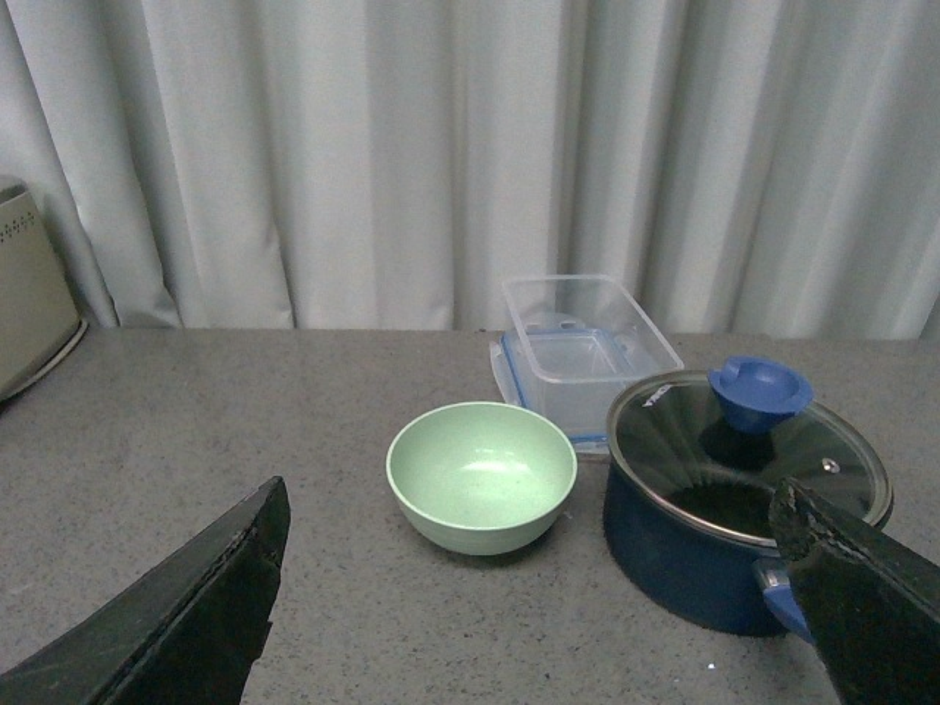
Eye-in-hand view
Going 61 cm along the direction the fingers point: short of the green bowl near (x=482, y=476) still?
No

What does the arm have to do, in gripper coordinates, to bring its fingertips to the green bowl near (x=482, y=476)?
0.1 cm right, then 24.8 cm down, then 28.5 cm forward

